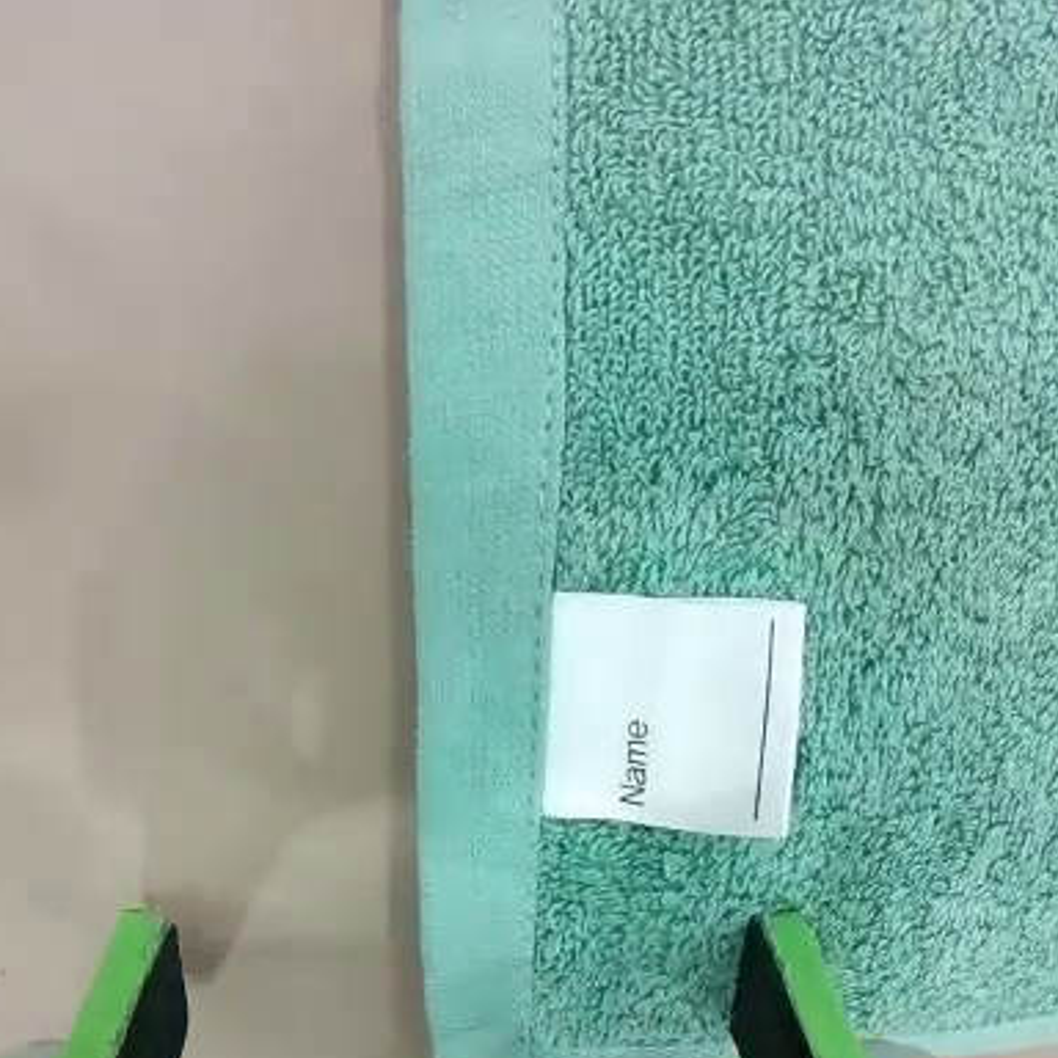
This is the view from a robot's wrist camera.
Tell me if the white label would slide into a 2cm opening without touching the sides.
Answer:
No
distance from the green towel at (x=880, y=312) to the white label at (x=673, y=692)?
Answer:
Approximately 5.5cm
